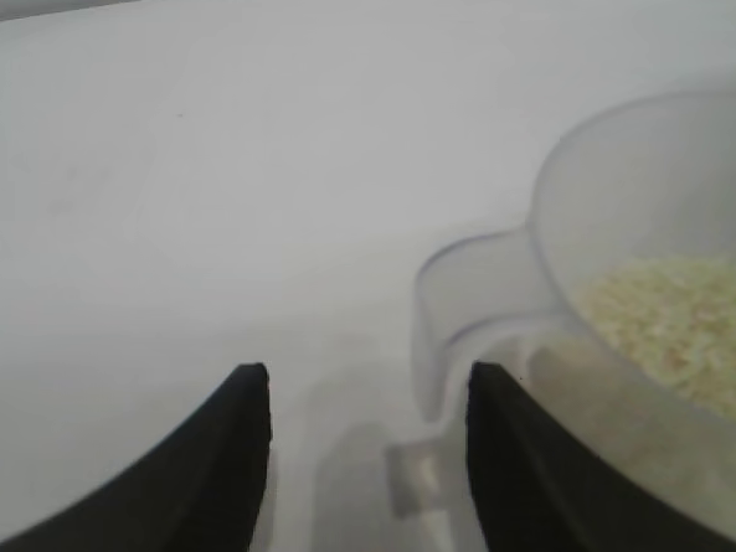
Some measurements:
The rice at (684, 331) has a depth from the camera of 13cm.
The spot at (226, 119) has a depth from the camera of 25cm.
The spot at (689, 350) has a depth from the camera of 13cm.
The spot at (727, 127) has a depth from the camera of 23cm.
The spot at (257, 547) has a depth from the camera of 14cm.
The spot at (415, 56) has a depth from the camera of 27cm.
